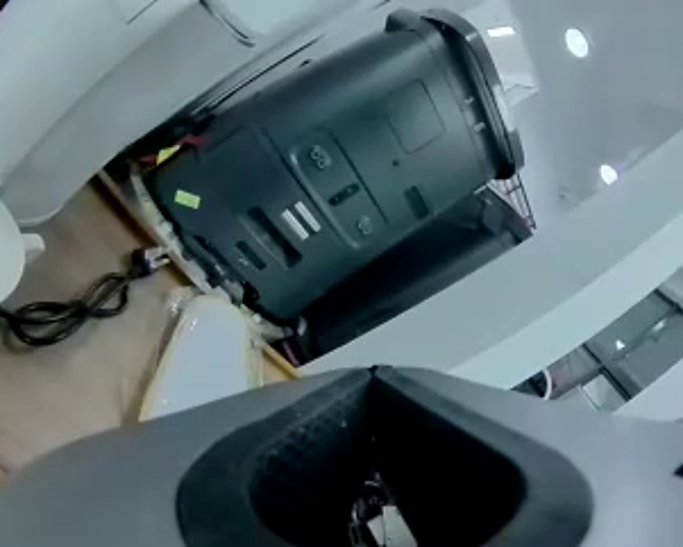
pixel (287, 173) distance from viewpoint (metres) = 0.81
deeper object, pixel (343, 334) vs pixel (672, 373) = pixel (672, 373)
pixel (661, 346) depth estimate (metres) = 4.21
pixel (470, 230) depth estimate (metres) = 1.21
